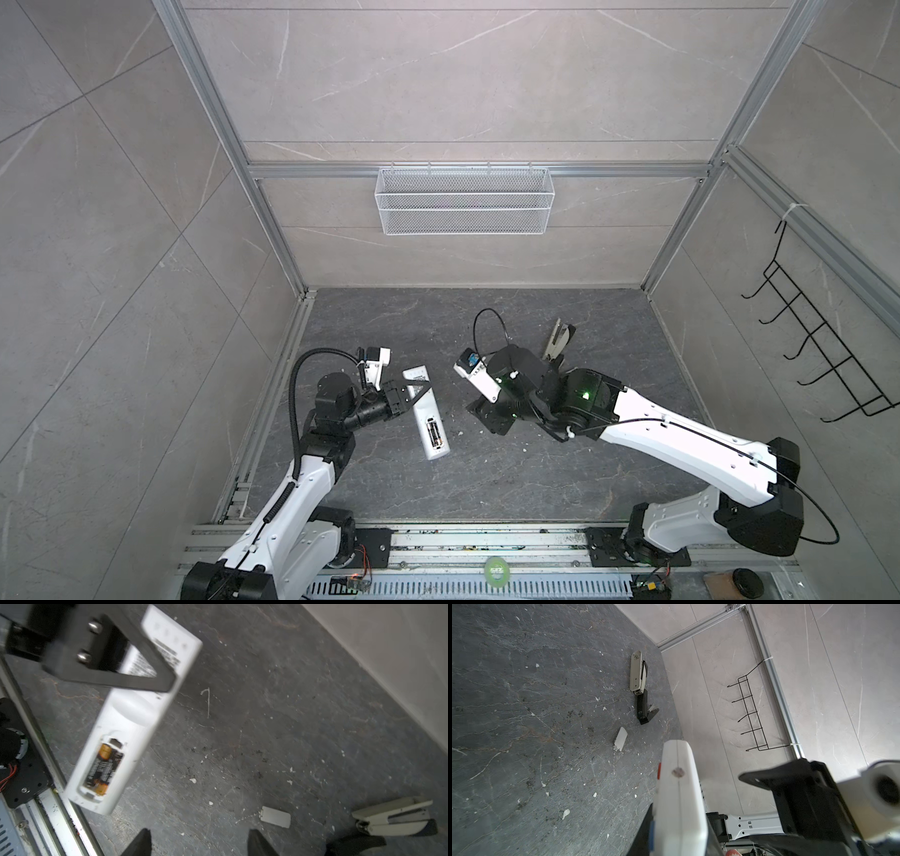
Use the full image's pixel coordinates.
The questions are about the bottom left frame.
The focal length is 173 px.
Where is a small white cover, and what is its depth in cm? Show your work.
Pixel: (276, 817)
Edges: (259, 812), (291, 821)
Size in pixels = sqrt((291 - 259)^2 + (821 - 812)^2) = 33 px
Real size: about 6.4 cm
Depth = focal length * real size / size in pixels = 173 * 6.4 / 33 = 33.6 cm
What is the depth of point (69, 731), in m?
0.35
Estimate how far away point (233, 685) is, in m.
0.40
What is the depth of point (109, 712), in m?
0.15
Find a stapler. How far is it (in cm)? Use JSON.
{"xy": [392, 818], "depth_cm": 32.4}
